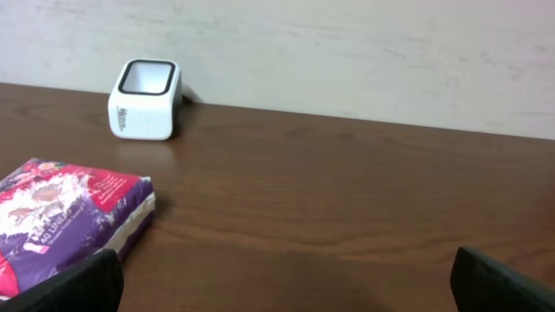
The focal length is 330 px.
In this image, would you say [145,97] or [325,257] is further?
[145,97]

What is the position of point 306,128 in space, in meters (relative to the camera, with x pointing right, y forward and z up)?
(0.050, 0.553, 0.047)

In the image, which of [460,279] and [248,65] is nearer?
[460,279]

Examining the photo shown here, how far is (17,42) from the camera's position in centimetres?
57.6

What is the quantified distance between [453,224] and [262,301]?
0.779 feet

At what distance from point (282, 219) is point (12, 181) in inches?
9.90

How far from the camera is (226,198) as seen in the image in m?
0.38

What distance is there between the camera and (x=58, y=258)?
22.8 cm

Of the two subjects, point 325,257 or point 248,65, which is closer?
point 325,257

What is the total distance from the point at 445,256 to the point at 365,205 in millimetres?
99

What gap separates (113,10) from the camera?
1.765 ft

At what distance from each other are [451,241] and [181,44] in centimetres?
49.7

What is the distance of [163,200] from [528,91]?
24.19 inches

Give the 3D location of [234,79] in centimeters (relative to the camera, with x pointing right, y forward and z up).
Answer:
(-7.7, 58.4, 13.7)

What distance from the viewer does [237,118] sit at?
0.57 m

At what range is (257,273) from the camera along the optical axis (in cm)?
29.2

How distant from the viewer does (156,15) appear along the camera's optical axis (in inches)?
21.14

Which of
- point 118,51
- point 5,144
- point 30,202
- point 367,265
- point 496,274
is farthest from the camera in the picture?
point 118,51

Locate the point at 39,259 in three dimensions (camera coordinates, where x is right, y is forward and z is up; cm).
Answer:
(-16.4, 22.5, -7.1)

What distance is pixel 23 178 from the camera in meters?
0.29

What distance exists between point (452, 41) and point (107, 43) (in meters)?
0.58

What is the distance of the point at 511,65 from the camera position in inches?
21.16

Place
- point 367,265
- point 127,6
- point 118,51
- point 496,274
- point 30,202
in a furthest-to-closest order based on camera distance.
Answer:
1. point 118,51
2. point 127,6
3. point 367,265
4. point 30,202
5. point 496,274
